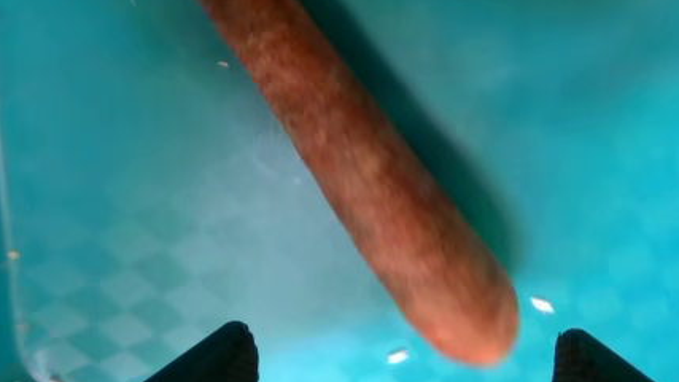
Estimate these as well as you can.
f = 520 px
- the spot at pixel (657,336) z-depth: 0.155 m
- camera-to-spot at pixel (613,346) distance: 0.158 m
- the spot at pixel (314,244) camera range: 0.139 m
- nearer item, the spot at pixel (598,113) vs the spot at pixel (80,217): The spot at pixel (598,113)
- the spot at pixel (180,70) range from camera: 0.114 m
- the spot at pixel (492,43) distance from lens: 0.105 m
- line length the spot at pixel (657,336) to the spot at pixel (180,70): 0.158 m
